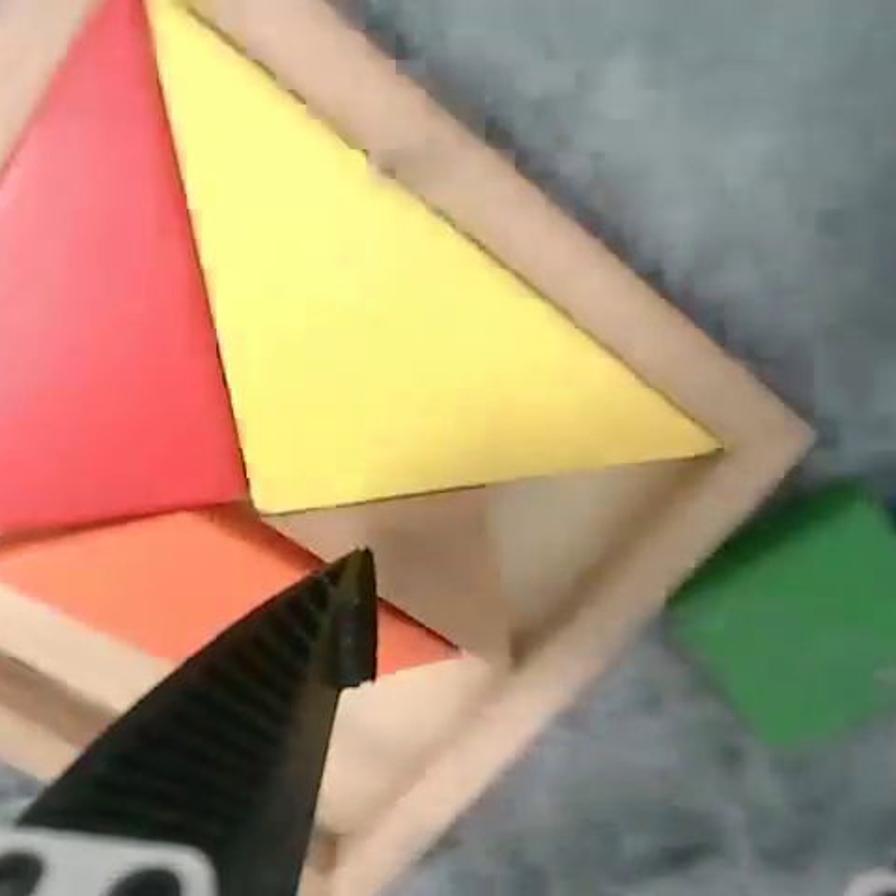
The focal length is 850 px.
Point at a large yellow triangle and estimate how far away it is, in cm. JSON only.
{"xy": [394, 363], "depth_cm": 11.9}
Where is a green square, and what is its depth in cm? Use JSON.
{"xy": [812, 616], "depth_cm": 13.9}
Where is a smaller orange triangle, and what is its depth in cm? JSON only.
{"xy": [157, 583], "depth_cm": 13.0}
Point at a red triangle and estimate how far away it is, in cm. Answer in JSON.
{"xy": [55, 391], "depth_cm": 11.9}
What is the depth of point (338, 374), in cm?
11.9
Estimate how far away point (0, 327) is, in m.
0.115
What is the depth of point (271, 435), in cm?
12.2
